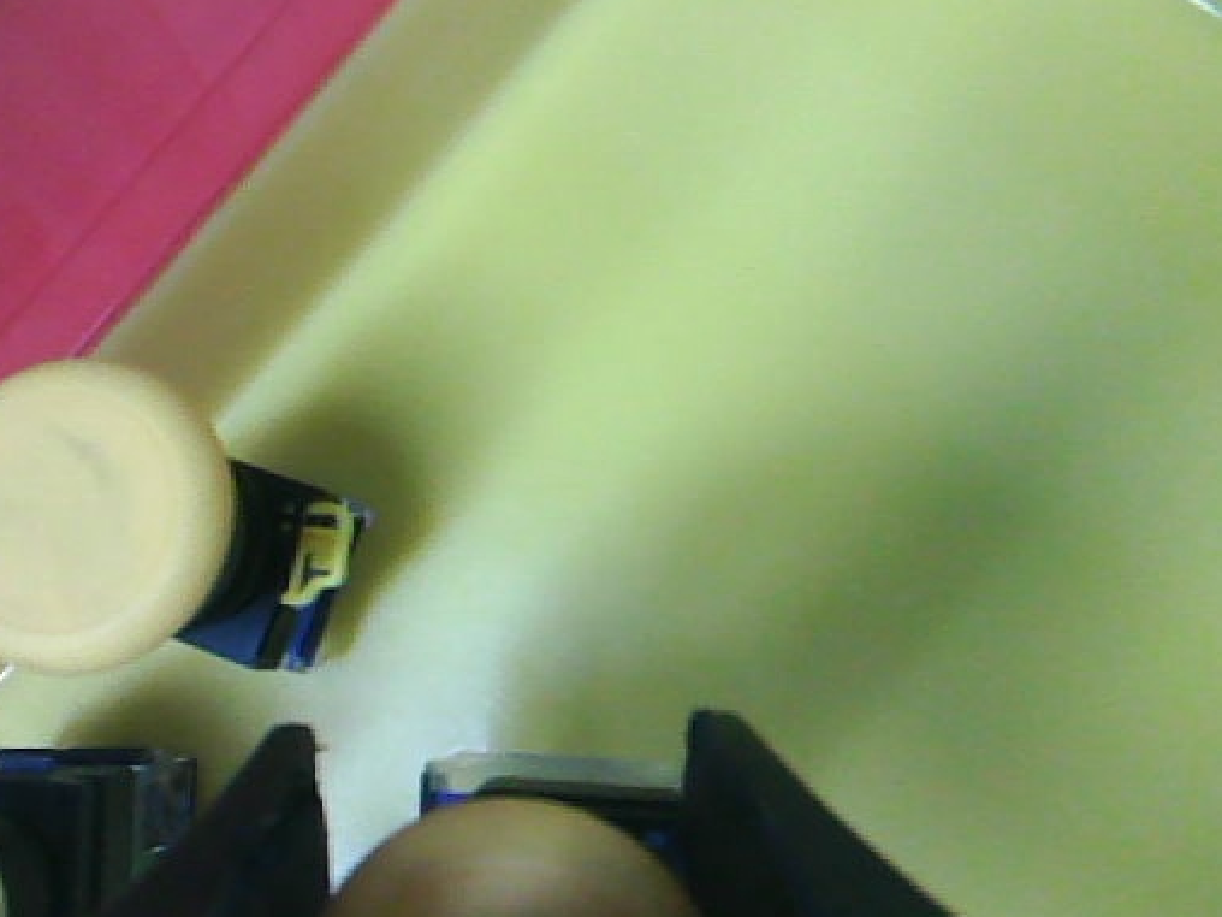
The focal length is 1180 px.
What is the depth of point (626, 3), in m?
0.226
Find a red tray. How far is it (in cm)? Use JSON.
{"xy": [68, 95], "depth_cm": 23.4}
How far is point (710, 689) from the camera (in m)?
0.204
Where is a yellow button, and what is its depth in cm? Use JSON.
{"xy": [75, 518], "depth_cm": 14.2}
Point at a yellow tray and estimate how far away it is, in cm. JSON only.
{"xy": [770, 318], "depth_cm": 21.3}
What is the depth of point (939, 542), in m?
0.202
